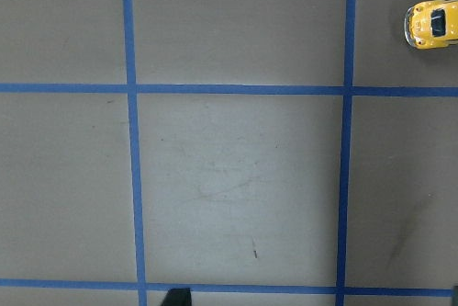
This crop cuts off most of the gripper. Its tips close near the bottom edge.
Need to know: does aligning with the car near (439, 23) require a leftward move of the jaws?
no
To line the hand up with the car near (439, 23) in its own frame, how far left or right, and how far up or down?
Move the gripper 127 mm to the right and 144 mm up.
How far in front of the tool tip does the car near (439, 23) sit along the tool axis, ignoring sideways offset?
Roughly 257 mm ahead of the tips.
